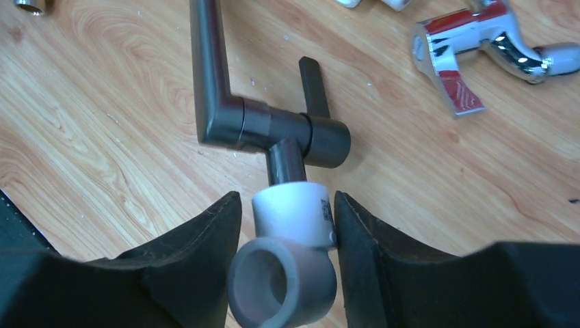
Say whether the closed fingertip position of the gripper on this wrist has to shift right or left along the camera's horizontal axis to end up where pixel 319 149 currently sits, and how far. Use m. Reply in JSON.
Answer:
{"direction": "right", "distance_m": 0.023}

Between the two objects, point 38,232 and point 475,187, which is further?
point 38,232

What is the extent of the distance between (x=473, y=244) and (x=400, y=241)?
0.437ft

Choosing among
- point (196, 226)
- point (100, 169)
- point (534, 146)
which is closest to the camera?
point (196, 226)

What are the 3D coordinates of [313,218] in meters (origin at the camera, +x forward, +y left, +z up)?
(0.125, -0.011, -0.024)

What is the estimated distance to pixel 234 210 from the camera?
0.136 meters

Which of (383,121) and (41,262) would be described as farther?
(383,121)

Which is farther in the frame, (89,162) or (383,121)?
(89,162)

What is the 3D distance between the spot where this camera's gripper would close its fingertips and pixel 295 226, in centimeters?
3.0

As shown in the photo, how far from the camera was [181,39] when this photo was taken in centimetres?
22.9

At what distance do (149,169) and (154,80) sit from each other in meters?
0.070

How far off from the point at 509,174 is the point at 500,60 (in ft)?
0.227

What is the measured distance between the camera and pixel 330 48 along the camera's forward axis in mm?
204

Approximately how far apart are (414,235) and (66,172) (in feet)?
0.906

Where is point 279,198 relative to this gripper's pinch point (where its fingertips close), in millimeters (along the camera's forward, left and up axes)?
(-22, -3, 2)

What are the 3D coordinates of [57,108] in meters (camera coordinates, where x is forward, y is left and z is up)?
(0.250, 0.198, 0.046)

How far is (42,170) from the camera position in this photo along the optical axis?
25.0cm

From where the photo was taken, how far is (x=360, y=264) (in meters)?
0.092

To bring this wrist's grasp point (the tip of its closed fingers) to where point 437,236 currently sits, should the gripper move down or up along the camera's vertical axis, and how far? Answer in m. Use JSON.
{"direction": "down", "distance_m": 0.029}

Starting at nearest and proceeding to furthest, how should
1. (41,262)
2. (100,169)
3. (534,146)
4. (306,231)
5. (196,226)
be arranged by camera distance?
(41,262), (196,226), (306,231), (534,146), (100,169)

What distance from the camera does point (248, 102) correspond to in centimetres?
14.2

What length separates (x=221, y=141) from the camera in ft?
0.456

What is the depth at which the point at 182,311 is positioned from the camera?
71 mm

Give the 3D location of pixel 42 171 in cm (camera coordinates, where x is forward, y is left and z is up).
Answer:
(25.0, 21.1, -0.8)

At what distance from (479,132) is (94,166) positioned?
28.6 cm

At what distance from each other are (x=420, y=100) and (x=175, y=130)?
17.7 centimetres

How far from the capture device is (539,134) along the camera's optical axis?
17.6cm
